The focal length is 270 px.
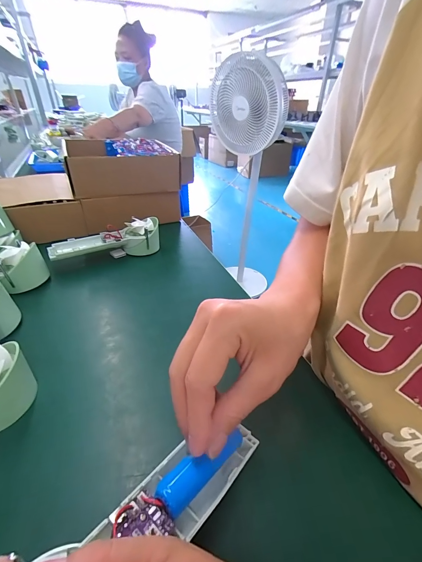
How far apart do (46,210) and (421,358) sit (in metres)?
0.547

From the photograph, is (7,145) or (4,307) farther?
(7,145)

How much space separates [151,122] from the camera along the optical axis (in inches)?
60.02

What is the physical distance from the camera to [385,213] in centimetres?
17.8

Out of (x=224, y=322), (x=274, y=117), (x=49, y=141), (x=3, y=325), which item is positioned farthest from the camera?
(x=49, y=141)

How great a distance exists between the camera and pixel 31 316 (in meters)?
0.331

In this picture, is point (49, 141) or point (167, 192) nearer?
point (167, 192)

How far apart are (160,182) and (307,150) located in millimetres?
321

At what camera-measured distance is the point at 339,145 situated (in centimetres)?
25.7

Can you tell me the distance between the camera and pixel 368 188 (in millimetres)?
188

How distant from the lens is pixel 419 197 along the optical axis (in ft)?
0.571

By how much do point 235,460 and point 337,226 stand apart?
0.202 metres

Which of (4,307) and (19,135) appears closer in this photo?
(4,307)

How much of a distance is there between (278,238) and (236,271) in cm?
107.6

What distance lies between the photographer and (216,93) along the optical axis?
1.147 metres

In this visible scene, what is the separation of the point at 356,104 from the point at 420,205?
116 mm

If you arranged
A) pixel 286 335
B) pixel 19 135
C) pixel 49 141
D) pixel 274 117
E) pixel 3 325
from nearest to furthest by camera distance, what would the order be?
pixel 286 335 < pixel 3 325 < pixel 274 117 < pixel 49 141 < pixel 19 135

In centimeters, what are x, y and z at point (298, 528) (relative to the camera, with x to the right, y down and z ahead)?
(6.0, 16.9, 18.4)

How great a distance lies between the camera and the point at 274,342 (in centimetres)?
18.1

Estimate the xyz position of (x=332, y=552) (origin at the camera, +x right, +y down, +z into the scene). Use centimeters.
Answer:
(7.6, 17.1, 17.0)

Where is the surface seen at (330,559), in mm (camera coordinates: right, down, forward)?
(74, 173, 167)

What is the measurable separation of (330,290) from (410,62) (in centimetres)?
16.1

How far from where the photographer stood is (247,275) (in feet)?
5.824
